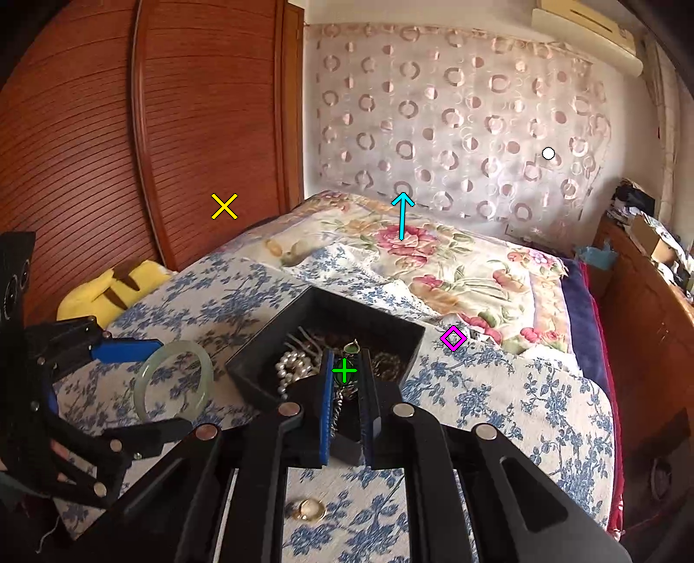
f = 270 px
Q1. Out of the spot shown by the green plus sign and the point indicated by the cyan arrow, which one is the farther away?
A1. The point indicated by the cyan arrow is the farther one.

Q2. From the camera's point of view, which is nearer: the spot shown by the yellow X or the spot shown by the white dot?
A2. The spot shown by the yellow X, by the look of it.

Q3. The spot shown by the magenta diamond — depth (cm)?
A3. Looks like 29.8 cm.

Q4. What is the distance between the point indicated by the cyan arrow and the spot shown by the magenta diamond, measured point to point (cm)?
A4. Roughly 189.6 cm.

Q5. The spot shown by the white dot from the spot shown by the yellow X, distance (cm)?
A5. I'd say 200.1 cm.

